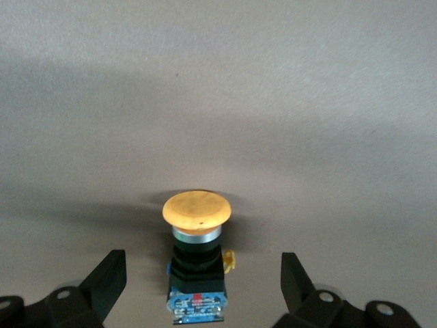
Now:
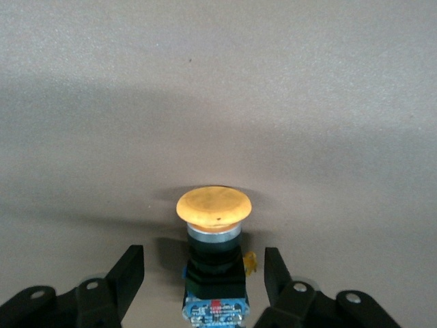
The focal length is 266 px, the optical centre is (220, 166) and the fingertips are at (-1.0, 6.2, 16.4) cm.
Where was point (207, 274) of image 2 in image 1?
[190, 271]
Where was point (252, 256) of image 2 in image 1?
[230, 254]
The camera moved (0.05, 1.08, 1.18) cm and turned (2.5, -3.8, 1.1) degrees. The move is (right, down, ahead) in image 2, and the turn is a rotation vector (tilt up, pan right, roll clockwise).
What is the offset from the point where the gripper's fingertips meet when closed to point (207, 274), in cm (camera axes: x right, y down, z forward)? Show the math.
In image 1: (190, 271)
Lens distortion: small
Corrected for the turn = (190, 271) rotated by (-2.5, 3.8, -1.1) degrees = (210, 284)
Parallax in y = 284 - 274 = 10 px
Pixels from centre = 284 - 166 = 118 px
Depth = (focal length × move down - pixels from centre × move ahead) / parallax = (266 × 1.08 - 118 × 1.18) / 10 = (287.28 - 139.24) / 10 = 148.04 / 10 = 14.8 cm
Right of the camera = (x - centre x) × depth / focal length = (207 - 220) × 14.8 / 266 = -0.7 cm
Down from the camera = (y - centre y) × depth / focal length = (274 - 166) × 14.8 / 266 = 6.0 cm
From the fingertips = (right, down, depth) - fingertips = (-0.7, 6.0, 14.8) - (-1.0, 6.2, 16.4) = (0.3, -0.2, -1.6) cm
Between the fingers? yes
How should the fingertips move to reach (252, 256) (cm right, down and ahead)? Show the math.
In image 1: (230, 254)
Lens distortion: small
Corrected for the turn = (230, 254) rotated by (-2.5, 3.8, -1.1) degrees = (250, 267)
Parallax in y = 267 - 256 = 11 px
Pixels from centre = 267 - 166 = 101 px
Depth = (focal length × move down - pixels from centre × move ahead) / parallax = (266 × 1.08 - 101 × 1.18) / 11 = (287.28 - 119.18) / 11 = 168.1 / 11 = 15.3 cm
Right of the camera = (x - centre x) × depth / focal length = (252 - 220) × 15.3 / 266 = 1.8 cm
Down from the camera = (y - centre y) × depth / focal length = (256 - 166) × 15.3 / 266 = 5.2 cm
From the fingertips = (right, down, depth) - fingertips = (1.8, 5.2, 15.3) - (-1.0, 6.2, 16.4) = (2.8, -1.0, -1.1) cm
Between the fingers? maybe
